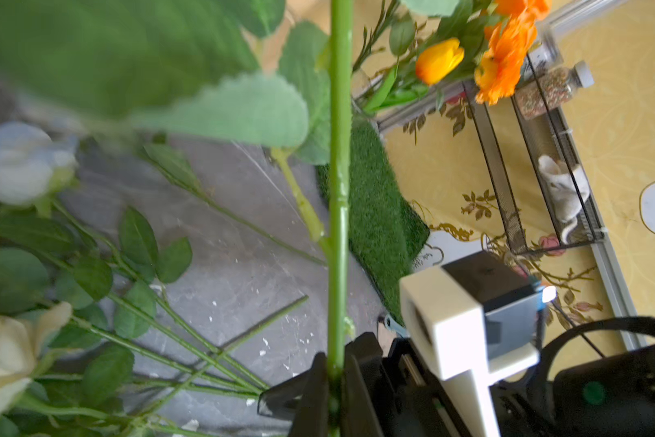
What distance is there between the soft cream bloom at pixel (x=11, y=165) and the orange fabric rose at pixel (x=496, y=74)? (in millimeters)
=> 434
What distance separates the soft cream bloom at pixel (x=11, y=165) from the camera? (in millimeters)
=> 204
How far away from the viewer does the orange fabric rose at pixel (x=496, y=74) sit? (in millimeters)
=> 285
